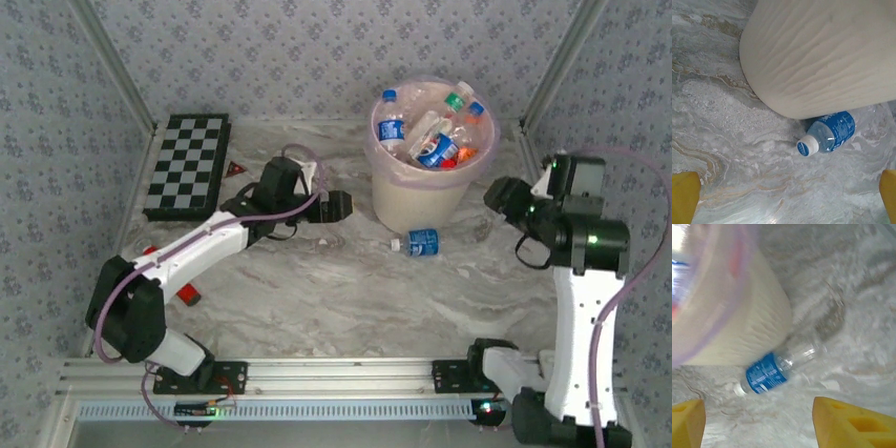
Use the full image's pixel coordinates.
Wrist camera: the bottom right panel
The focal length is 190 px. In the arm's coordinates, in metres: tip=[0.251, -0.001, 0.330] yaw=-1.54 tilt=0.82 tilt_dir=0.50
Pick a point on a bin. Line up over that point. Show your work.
Bin: at (747, 325)
Spot straight below the gripper: (831, 391)
Gap right in the picture ≈ -0.076 m
Gap up in the picture ≈ 0.090 m
Picture right, in the arm's axes = (cos(yaw), sin(yaw)) = (cos(-1.54), sin(-1.54)) = (0.031, -1.000)
Picture up, in the arm's axes = (-sin(yaw), cos(yaw)) = (1.000, 0.031)
Move = gap right × picture right + gap up × picture up = -0.076 × (0.031, -1.000) + 0.090 × (1.000, 0.031) = (0.088, 0.079) m
New position = tip + move = (0.251, -0.001) + (0.088, 0.079) = (0.339, 0.078) m
Length of the move = √(0.088² + 0.079²) = 0.118 m
Lined up before moving (within 0.02 m)? 0.118 ≥ 0.02, so no
